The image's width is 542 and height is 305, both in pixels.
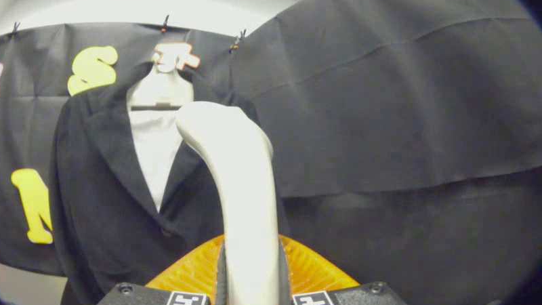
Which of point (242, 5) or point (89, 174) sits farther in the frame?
point (242, 5)

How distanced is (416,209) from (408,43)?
1.401 feet

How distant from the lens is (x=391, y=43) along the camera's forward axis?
0.405m

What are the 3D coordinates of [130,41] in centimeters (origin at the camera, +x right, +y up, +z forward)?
(-54.7, 51.5, 64.3)

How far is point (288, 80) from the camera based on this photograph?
0.660 metres

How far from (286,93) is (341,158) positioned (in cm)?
29.2

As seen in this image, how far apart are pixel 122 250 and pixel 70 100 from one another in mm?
310

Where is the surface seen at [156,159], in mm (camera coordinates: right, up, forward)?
(-180, -13, 317)

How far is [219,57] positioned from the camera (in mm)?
912

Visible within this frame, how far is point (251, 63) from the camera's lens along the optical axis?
81.6 cm

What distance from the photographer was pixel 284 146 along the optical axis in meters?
0.663

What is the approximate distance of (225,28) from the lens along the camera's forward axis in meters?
0.958

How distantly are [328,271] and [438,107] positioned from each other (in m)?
0.445

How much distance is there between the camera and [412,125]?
400mm

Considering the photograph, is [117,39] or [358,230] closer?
[358,230]

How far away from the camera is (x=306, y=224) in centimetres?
61.2

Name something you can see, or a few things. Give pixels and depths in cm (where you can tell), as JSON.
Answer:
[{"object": "garment steamer", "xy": [241, 221], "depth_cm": 11.1}, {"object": "black jacket", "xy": [115, 200], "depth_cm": 26.1}, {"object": "hanger", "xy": [160, 89]}]

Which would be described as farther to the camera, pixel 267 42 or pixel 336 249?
pixel 267 42
